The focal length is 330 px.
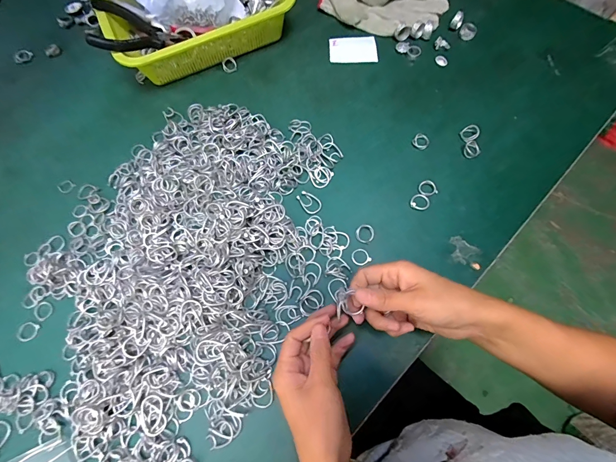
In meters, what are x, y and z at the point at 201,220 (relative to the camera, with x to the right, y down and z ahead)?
(-0.132, -0.013, 0.409)

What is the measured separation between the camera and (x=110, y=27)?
1.511 feet

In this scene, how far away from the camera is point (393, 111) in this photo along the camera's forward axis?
0.487 m

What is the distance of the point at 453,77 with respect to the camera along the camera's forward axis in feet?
1.645

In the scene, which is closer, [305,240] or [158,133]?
[305,240]

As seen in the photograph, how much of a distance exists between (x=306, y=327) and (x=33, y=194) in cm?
41.9

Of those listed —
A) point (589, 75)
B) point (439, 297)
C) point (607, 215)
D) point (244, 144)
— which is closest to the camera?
point (439, 297)

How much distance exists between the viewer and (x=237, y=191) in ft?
1.383

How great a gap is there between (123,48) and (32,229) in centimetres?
26.8

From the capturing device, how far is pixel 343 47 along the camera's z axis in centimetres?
52.8

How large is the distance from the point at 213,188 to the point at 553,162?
1.488 feet

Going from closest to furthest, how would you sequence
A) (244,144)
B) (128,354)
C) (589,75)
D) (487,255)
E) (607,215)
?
1. (128,354)
2. (487,255)
3. (244,144)
4. (589,75)
5. (607,215)

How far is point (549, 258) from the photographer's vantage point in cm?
110.2

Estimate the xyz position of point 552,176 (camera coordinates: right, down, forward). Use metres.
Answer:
(0.322, -0.072, 0.435)

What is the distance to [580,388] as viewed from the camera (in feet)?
1.019

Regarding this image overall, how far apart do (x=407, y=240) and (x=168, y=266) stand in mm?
290

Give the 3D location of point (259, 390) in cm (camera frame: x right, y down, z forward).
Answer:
(-5.2, 17.1, 35.3)

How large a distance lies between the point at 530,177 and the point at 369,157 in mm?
212

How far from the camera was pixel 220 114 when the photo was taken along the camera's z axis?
46.4 cm

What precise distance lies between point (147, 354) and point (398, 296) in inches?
10.97

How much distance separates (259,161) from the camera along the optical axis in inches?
17.26

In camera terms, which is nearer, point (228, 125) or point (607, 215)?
point (228, 125)

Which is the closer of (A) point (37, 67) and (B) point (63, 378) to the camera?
(B) point (63, 378)
